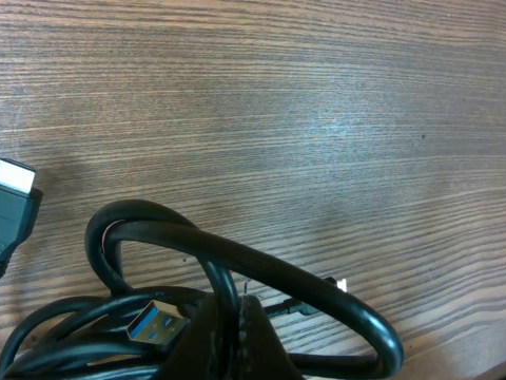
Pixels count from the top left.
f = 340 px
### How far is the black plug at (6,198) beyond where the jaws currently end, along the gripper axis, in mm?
37 millimetres

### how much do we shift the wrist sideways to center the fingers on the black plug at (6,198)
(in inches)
Left 3.2 inches

